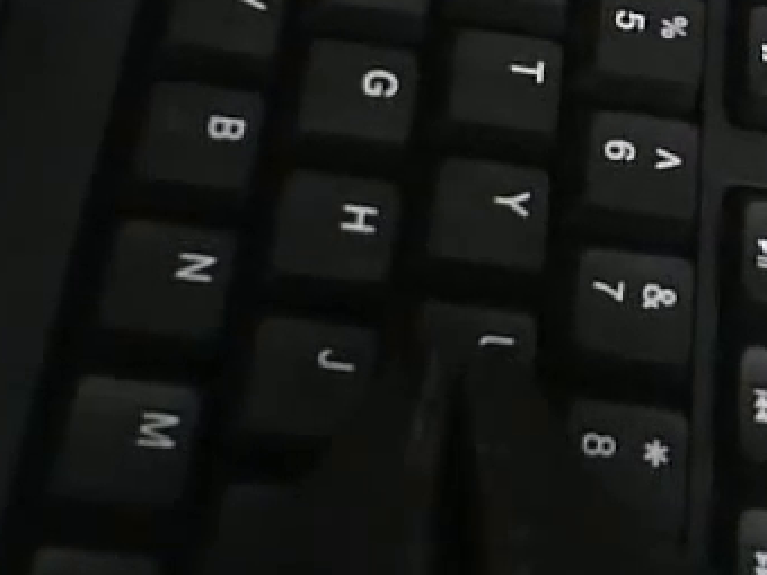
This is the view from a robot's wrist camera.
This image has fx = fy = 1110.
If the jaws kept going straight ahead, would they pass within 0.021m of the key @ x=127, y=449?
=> no
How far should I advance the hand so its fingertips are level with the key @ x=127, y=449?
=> about 0.6cm
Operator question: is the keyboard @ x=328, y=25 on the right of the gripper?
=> no
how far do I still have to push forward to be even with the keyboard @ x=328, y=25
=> about 4.5cm
